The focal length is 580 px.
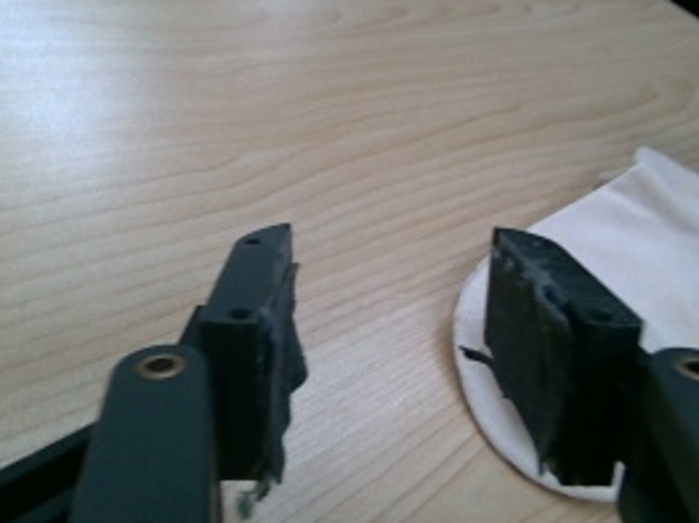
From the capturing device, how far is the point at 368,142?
226 millimetres

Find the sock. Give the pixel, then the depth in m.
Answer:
[687,272], 0.221 m

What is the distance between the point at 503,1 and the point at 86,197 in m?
0.33

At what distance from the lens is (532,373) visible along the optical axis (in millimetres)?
89

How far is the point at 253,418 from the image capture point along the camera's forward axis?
0.08 m

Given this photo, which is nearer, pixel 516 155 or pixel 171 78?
pixel 171 78

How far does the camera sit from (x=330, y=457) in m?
0.13

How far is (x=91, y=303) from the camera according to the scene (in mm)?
142

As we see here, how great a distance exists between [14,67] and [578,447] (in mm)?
205

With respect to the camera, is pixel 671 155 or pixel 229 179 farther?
pixel 671 155

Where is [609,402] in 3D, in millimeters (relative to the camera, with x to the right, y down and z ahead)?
(35, 19, 78)

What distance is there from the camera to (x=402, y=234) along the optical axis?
19.5 centimetres

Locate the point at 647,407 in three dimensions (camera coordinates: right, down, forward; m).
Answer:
(0.036, 0.018, 0.070)

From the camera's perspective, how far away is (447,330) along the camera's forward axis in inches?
6.79

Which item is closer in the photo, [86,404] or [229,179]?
[86,404]

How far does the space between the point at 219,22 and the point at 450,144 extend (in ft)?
0.38

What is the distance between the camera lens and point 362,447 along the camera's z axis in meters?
0.14

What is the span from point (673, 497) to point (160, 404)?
0.196 feet
